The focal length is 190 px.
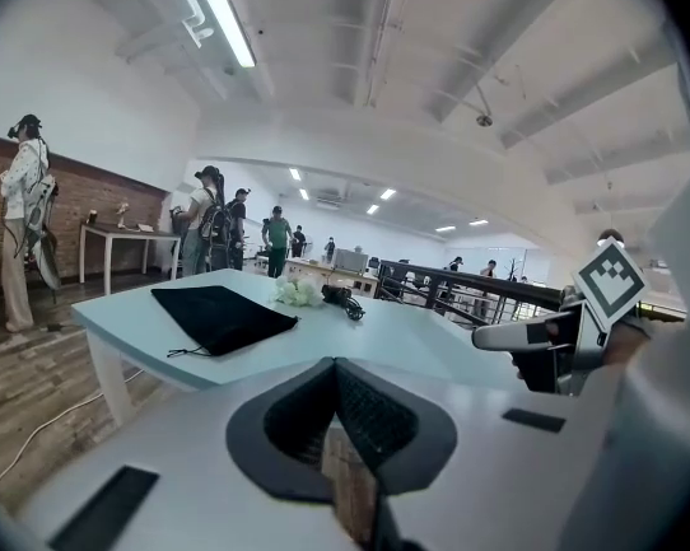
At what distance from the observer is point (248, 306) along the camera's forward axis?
49.3 cm

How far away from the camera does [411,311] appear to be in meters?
0.958

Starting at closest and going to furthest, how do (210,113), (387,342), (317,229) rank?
(387,342) < (210,113) < (317,229)

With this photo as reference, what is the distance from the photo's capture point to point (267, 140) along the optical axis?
244.6 centimetres

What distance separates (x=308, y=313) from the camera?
0.595 metres

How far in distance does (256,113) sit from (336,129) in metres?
1.383

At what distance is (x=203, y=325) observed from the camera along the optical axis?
32.6cm

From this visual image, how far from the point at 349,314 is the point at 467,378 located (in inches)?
15.60

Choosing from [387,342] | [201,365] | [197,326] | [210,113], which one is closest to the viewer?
[201,365]

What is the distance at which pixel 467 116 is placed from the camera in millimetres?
2252

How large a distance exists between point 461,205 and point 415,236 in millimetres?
2828

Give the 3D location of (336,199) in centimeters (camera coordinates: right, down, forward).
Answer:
(-21.8, -216.3, 518.9)

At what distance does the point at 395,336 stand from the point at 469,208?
3191 millimetres

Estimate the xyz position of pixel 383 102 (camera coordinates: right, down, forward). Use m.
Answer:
(0.658, -2.711, 2.371)

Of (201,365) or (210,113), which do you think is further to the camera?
(210,113)

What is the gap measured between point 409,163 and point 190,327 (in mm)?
3213

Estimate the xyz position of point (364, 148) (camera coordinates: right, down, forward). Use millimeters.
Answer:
(320, -1907, 2556)

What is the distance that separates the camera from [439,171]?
2661mm

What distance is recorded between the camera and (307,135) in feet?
8.143

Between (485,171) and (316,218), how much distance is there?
425.2 centimetres

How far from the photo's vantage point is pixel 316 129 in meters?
2.476

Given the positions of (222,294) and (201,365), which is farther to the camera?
(222,294)

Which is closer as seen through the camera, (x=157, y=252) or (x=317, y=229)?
(x=157, y=252)
